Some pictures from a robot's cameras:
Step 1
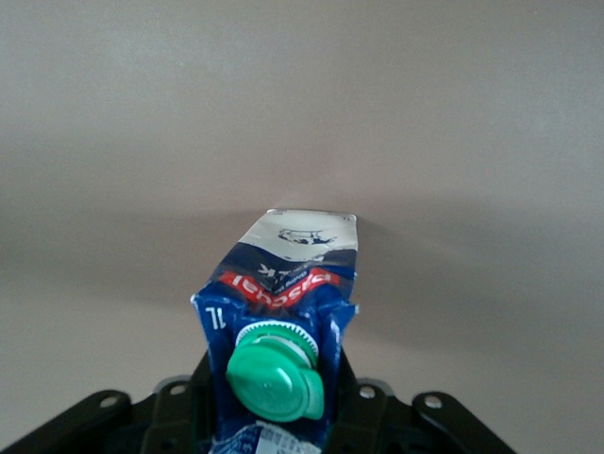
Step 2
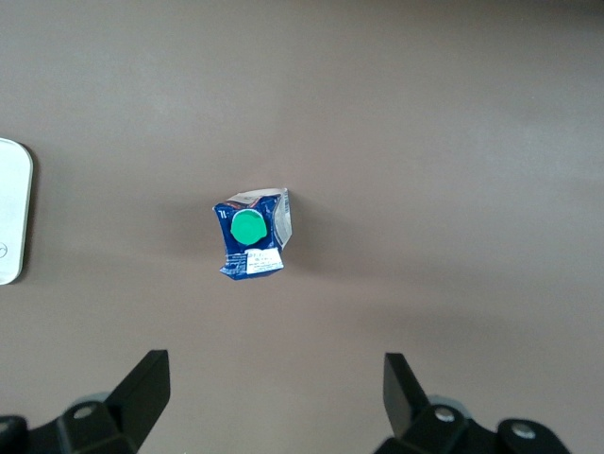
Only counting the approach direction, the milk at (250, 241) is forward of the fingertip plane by nineteen centimetres.
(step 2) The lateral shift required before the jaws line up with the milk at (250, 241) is four centimetres to the left.
